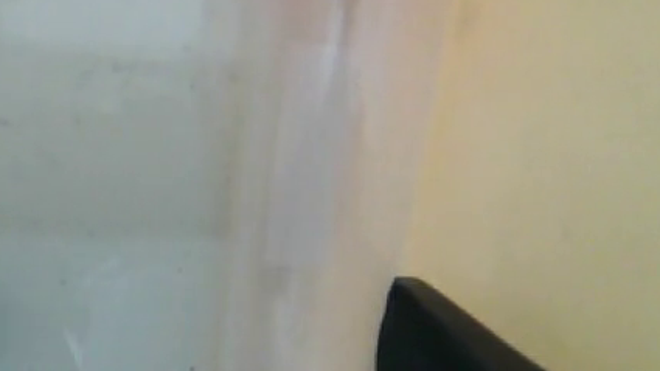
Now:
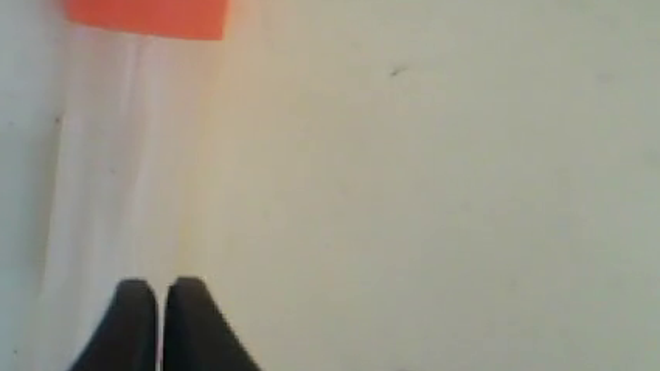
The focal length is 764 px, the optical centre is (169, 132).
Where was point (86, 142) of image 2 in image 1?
[277, 85]
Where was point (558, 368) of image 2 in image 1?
out of view
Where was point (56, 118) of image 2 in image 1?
[237, 53]
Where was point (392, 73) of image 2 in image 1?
out of view
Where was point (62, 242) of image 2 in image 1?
[244, 215]
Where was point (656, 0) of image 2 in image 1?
out of view
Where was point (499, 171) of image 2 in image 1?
out of view
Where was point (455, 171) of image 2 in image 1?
out of view
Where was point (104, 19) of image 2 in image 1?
out of view
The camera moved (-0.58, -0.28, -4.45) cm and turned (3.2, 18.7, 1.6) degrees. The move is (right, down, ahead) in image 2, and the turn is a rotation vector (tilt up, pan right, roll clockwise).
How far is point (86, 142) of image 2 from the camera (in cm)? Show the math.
In image 1: (277, 85)
Lens distortion: small
Without the rotation = (277, 85) rotated by (-3.2, -18.7, -1.6) degrees = (25, 128)
Disparity in x = 25 - 86 = -61 px
Pixels from centre = 25 - 169 = -144 px
Depth = (focal length * move right - pixels from centre * move ahead) / disparity = (764 * (-0.58) - (-144) * (-4.45)) / (-61) = (-443.12 - 640.8) / (-61) = -1083.92 / (-61) = 17.8 cm
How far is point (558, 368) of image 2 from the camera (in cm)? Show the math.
In image 1: out of view, so can't triangulate
Estimated depth ~ 11.7 cm
